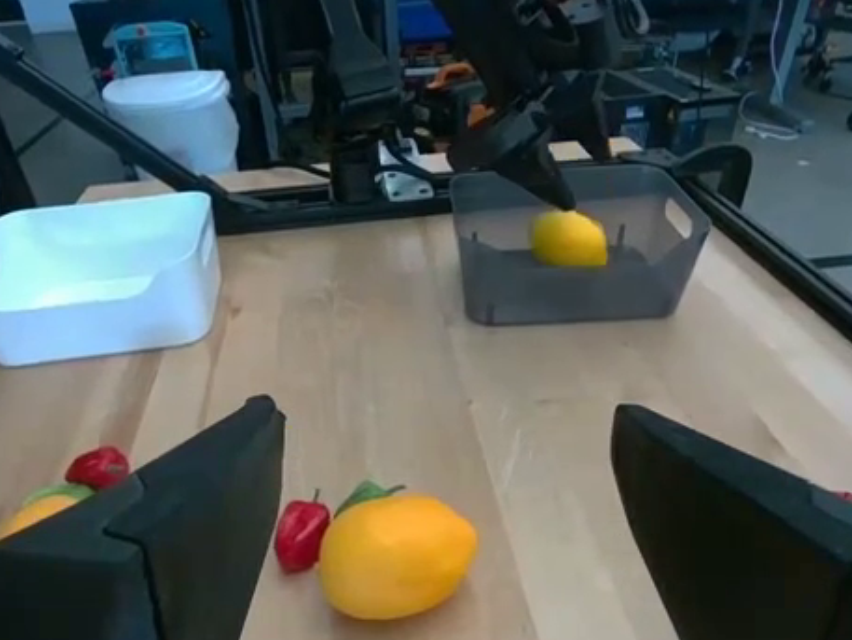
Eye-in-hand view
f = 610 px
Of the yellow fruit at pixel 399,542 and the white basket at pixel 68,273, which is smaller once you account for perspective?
the yellow fruit
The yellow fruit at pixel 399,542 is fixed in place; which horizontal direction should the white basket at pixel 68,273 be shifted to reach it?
right
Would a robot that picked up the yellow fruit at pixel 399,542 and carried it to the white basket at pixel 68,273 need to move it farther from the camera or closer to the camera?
farther
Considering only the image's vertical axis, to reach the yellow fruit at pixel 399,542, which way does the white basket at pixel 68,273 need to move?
down
